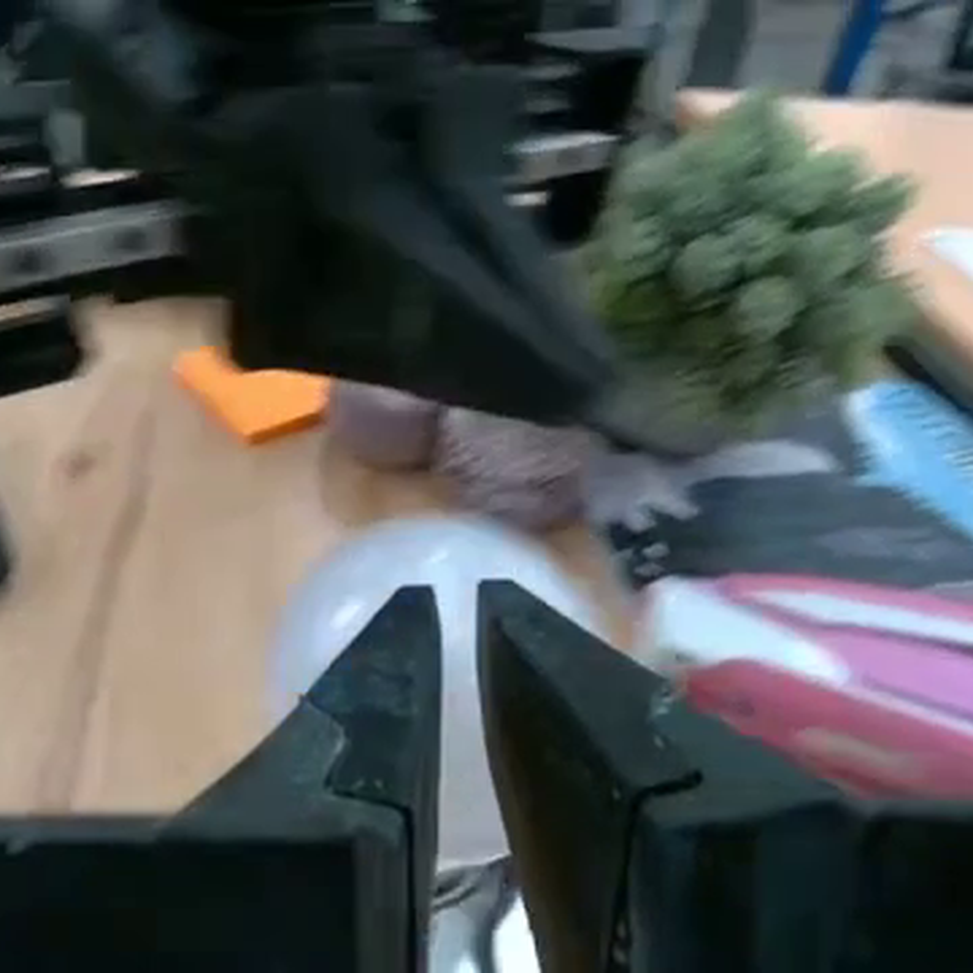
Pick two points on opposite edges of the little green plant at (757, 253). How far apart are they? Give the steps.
Real size ≈ 10.9 cm
Edge pixels: (668, 399), (819, 152)
Apparent size = sqrt((819 - 668)^2 + (399 - 152)^2) = 289 px
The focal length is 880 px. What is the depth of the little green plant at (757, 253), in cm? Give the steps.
Depth = focal length * real size / apparent size = 880 * 10.9 / 289 = 33.2 cm
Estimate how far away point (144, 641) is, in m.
0.313
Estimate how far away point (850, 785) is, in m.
0.287
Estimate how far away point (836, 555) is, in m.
0.360
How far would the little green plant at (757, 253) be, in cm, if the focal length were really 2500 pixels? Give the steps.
Depth = focal length * real size / apparent size = 2500 * 10.9 / 289 = 94.3 cm
